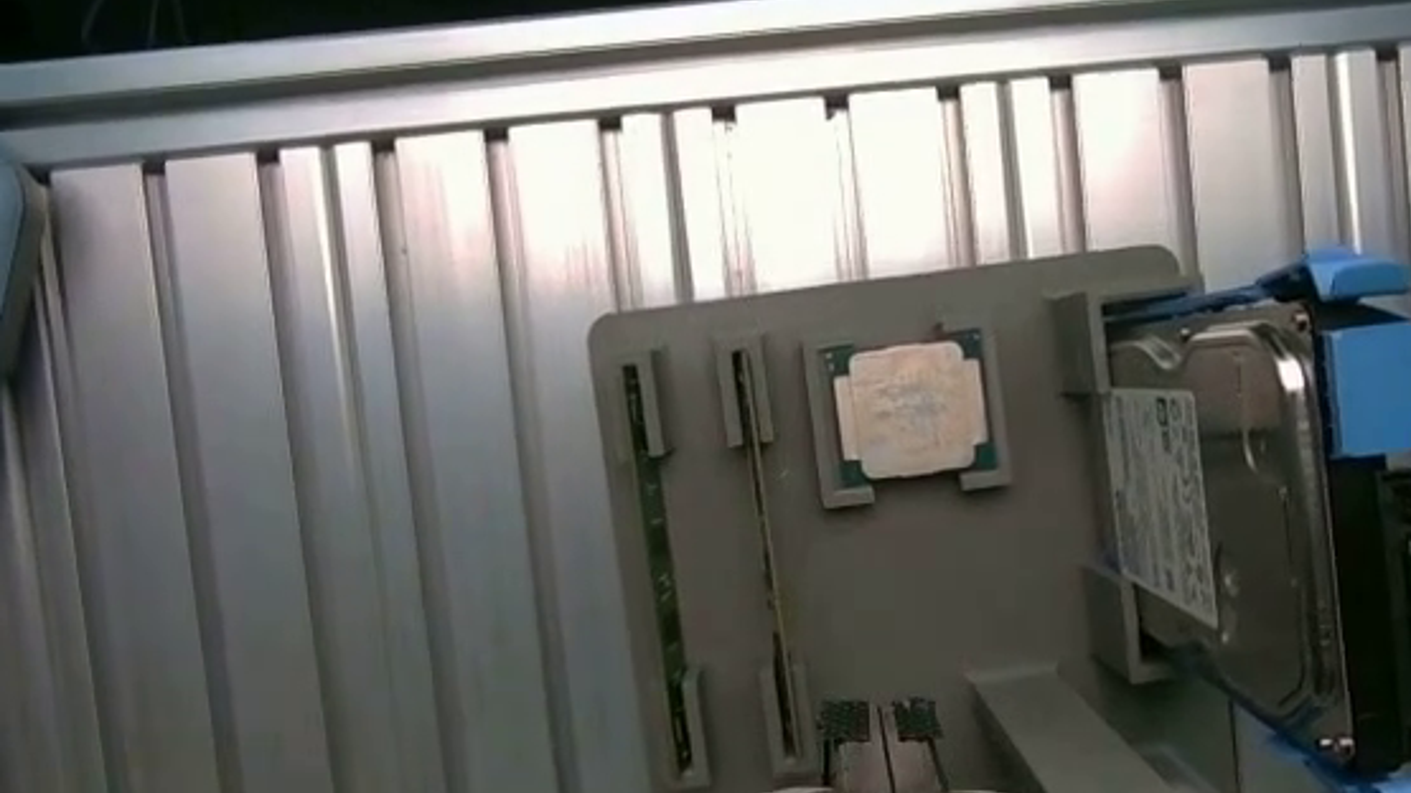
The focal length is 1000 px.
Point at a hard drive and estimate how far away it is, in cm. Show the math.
Pixel: (1262, 545)
Opposite edges: (1243, 306), (1289, 738)
Size in the image = √((1289 - 1243)² + (738 - 306)²) = 434 px
Real size ≈ 10.0 cm
Depth = focal length × real size / size in the image = 1000 × 10.0 / 434 = 23.0 cm
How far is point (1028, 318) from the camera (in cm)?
35.0
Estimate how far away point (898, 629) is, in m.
0.350
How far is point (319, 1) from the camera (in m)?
1.133
